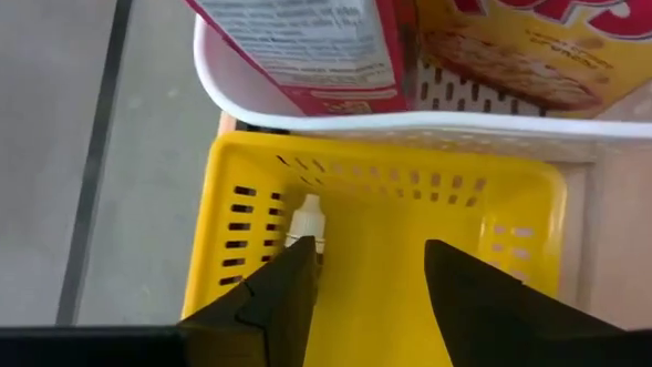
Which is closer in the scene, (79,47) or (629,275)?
(629,275)

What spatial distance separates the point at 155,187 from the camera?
123.6 cm

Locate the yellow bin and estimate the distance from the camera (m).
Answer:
(381, 242), 0.158 m

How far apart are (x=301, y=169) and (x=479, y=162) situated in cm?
6.3

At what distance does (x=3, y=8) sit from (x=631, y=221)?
2185mm

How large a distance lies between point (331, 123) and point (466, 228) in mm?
91

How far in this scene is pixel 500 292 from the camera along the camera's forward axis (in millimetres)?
70

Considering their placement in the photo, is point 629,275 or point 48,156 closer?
point 629,275

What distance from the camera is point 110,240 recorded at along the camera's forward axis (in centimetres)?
127.1

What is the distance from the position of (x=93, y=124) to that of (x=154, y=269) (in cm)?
59.9

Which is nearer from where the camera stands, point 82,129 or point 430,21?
point 430,21

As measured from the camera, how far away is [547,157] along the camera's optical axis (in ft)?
0.417

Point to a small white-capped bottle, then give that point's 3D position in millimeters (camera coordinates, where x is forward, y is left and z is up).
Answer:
(306, 222), at (159, 9, -17)

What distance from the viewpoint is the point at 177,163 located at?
121.9cm

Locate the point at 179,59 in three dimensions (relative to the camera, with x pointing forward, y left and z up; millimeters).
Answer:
(1260, 505, 429)

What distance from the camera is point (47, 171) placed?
1.395m

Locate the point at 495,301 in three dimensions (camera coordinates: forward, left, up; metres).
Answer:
(0.068, -0.033, -0.023)

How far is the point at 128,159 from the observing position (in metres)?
1.282

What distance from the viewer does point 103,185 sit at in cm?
130.6
